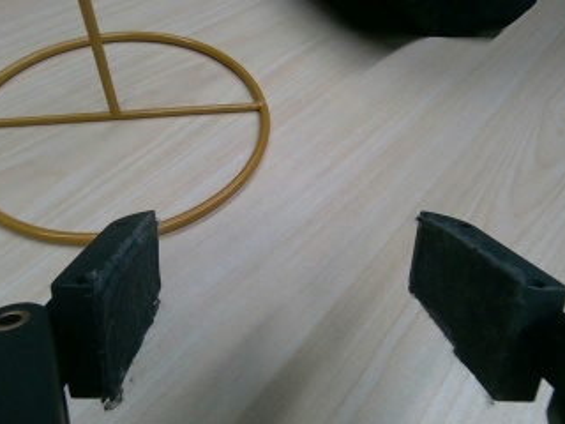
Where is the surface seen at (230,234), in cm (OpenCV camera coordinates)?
(-2.3, 1.0, 16.6)

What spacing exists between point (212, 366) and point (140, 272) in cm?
6.5

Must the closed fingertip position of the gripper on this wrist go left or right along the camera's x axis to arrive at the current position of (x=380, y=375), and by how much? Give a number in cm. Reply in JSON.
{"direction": "right", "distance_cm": 3.3}

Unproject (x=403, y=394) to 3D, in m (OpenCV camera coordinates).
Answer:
(0.042, 0.063, 0.136)

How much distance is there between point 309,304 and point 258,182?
2.54 inches

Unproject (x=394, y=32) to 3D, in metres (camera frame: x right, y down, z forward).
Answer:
(0.081, -0.130, 0.284)

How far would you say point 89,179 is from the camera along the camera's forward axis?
17.5 cm

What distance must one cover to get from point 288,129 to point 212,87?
0.06 metres

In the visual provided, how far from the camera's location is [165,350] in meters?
0.13

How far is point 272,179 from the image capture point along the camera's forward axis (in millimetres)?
187

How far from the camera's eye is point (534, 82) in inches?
10.40

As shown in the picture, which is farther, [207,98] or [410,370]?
[207,98]

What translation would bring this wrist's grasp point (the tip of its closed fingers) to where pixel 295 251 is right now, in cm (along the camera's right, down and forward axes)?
(0.4, 1.1, 5.2)

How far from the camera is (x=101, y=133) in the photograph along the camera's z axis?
19.2 cm

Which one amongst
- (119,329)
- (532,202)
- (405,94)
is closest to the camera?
(119,329)

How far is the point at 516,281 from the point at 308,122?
15.9 cm

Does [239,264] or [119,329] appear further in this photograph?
[239,264]

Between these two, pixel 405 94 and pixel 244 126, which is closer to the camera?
pixel 244 126

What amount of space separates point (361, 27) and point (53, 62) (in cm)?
21.1

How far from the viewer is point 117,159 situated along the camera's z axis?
184mm

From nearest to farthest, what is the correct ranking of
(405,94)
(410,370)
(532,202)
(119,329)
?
1. (119,329)
2. (410,370)
3. (532,202)
4. (405,94)

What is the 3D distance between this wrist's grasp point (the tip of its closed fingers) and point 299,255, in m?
0.05

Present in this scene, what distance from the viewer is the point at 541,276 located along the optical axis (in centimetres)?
7.1

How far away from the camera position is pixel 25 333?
0.188 ft

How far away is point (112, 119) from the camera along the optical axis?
20.0 centimetres

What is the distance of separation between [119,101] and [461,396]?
21.1 centimetres

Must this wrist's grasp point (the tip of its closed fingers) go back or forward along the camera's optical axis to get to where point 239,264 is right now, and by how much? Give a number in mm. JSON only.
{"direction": "forward", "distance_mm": 44}
